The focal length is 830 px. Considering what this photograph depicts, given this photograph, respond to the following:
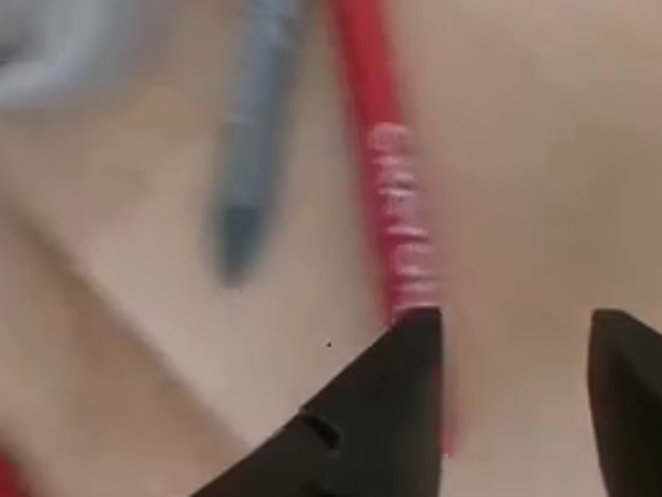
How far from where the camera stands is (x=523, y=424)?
4.76 inches

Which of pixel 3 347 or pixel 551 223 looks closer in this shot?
pixel 551 223

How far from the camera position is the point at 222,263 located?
13.1cm

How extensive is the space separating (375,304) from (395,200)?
16 mm

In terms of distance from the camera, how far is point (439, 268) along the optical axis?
0.12m

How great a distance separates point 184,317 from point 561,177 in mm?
63

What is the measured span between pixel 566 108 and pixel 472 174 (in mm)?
16

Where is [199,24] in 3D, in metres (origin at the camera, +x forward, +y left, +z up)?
(0.126, 0.019, 0.034)

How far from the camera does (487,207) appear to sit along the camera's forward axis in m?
0.12

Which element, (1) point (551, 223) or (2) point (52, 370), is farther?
(2) point (52, 370)

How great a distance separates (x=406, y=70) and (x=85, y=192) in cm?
5.6

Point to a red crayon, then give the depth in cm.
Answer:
(378, 154), 11.9 cm

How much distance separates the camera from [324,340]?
12.9cm

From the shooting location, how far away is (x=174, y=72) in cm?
12.9

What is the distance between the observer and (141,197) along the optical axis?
0.14 m

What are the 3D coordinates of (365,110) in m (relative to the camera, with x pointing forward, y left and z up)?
(0.118, -0.005, 0.020)

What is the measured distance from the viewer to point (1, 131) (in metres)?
0.14
